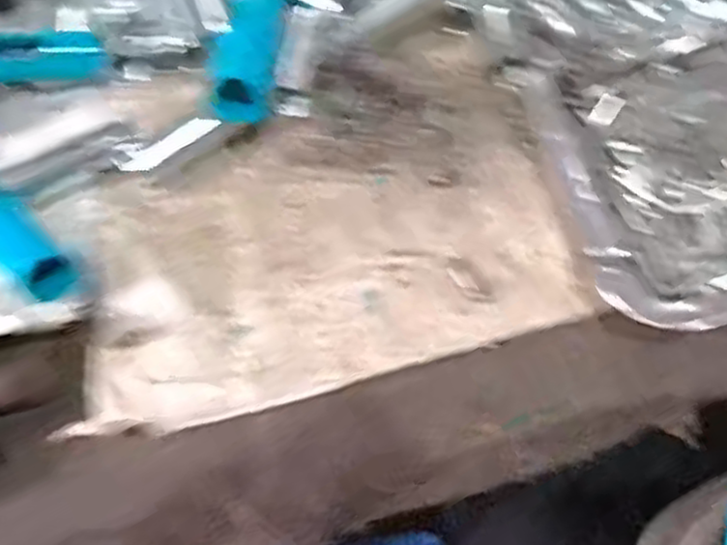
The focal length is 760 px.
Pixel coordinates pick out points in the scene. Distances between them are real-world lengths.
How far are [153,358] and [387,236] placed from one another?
127mm

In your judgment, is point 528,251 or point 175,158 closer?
point 528,251

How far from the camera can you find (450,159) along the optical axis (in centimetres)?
41.5

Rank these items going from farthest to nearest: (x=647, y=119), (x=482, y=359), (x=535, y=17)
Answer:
(x=535, y=17) → (x=647, y=119) → (x=482, y=359)

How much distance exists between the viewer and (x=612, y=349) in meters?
0.335

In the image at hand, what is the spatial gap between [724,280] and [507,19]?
212mm

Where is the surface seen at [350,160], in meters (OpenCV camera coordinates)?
(-0.006, -0.063, 0.429)

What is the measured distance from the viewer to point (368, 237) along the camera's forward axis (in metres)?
0.402

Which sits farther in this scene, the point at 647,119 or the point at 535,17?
the point at 535,17

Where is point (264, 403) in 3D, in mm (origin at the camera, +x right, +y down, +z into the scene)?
(-43, 59, 361)

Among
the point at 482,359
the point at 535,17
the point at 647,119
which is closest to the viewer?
the point at 482,359

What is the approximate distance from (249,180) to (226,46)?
0.098 metres

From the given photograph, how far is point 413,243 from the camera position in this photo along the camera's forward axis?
39.3 centimetres

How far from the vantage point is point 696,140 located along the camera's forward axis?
38.0cm

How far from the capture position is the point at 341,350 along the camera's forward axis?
1.201ft

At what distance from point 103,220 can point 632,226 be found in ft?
0.905

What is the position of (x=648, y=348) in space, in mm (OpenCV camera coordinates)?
(130, 35, 330)

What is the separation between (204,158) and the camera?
0.451 metres

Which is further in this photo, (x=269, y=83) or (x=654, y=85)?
(x=269, y=83)

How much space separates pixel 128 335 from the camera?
398 millimetres

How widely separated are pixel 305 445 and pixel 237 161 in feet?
0.570

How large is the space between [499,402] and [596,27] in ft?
0.752

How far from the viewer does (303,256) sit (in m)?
0.406
